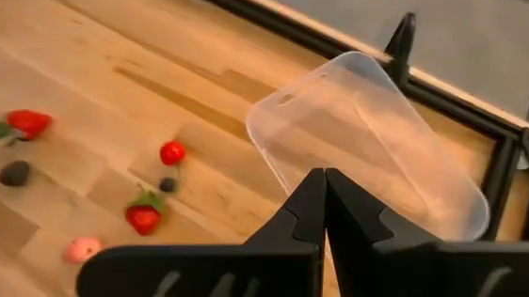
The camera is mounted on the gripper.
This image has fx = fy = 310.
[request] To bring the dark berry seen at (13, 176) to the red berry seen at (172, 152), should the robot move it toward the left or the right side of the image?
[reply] right
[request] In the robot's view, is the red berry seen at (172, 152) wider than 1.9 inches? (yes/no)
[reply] no
